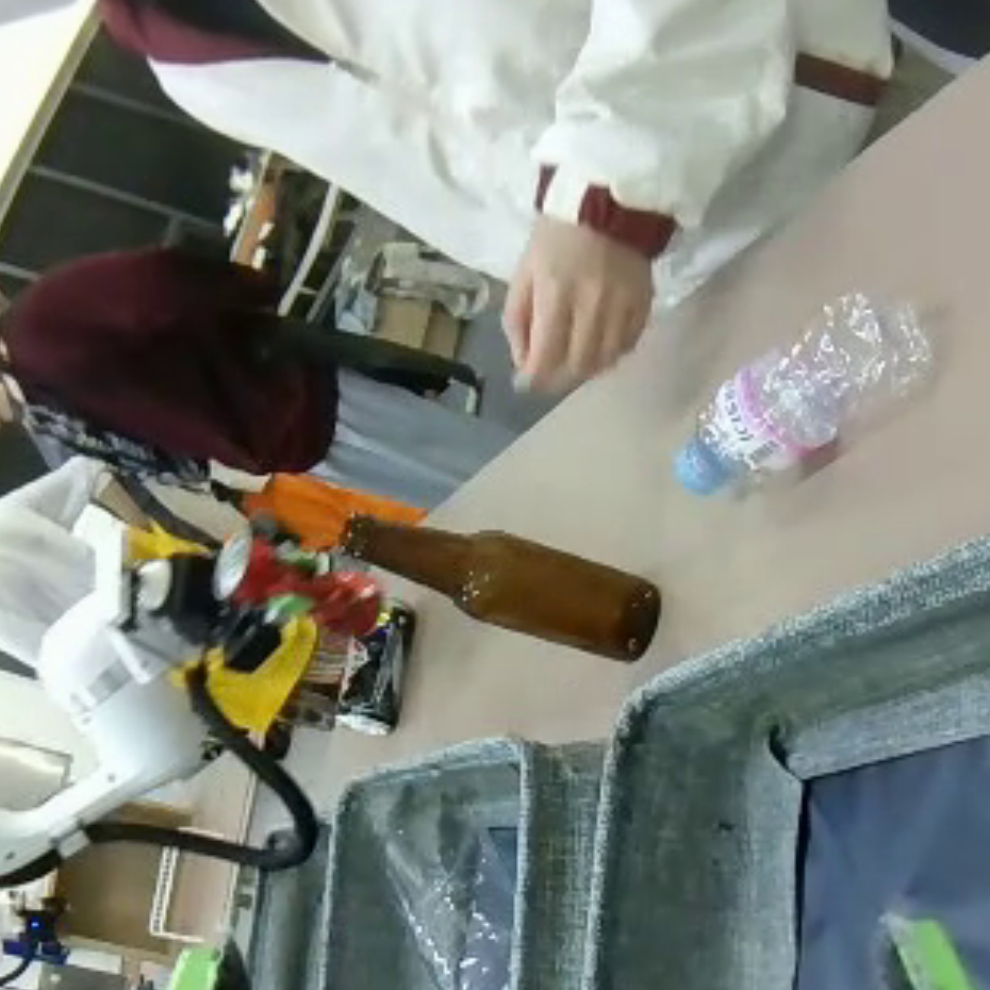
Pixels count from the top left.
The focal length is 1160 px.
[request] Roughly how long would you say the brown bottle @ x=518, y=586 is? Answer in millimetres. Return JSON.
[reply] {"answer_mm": 190}
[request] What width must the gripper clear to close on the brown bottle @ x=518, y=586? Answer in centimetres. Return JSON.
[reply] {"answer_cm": 5.2}
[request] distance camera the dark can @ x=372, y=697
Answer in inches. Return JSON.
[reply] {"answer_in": 43.5}
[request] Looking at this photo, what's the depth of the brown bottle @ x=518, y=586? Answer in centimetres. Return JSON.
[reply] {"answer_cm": 66.3}
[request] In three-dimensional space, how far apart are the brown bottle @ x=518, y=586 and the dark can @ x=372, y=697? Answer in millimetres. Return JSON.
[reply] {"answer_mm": 472}
